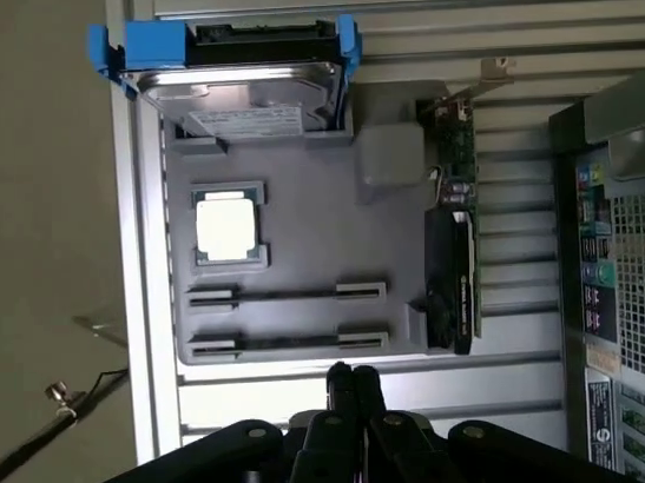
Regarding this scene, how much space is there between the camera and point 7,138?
123.9 cm

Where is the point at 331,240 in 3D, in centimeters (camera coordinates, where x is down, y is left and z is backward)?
(0.0, -0.7, -34.7)

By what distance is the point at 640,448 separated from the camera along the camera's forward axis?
1.042 feet

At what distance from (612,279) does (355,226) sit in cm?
17.7

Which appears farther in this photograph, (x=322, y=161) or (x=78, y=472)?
(x=78, y=472)

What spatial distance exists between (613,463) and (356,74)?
13.95 inches

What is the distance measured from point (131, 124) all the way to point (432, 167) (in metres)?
0.23

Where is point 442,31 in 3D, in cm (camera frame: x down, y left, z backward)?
(-16.3, -9.3, -36.0)

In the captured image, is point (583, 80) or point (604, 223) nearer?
point (604, 223)

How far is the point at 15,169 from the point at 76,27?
0.42 meters

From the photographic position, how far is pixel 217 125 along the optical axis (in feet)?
0.92

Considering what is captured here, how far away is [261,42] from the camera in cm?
19.8

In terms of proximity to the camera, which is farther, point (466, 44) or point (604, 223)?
point (466, 44)

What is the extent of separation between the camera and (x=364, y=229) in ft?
1.14

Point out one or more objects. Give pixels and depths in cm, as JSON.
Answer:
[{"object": "drive", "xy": [239, 86], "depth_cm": 21.5}, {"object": "tray", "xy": [293, 222], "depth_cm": 34.6}, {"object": "ram", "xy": [288, 295], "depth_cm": 34.5}]

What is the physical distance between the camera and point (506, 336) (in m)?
0.36

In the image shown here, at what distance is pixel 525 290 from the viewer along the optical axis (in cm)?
36.2

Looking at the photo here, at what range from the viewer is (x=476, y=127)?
1.186ft
